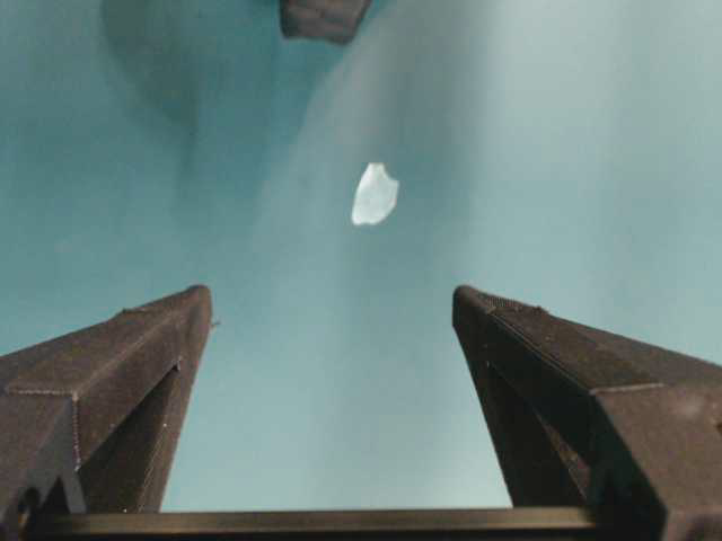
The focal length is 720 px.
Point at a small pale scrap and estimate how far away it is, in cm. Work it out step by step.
Pixel: (375, 202)
Endpoints: (370, 224), (382, 163)
Size in the image = sqrt((382 - 370)**2 + (224 - 163)**2) = 62 px
Real size ~ 1.8 cm
Distance = focal length * real size / size in the image = 720 * 1.8 / 62 = 20.9 cm
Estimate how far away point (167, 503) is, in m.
0.203
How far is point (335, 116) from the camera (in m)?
0.208
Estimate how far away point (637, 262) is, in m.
0.215
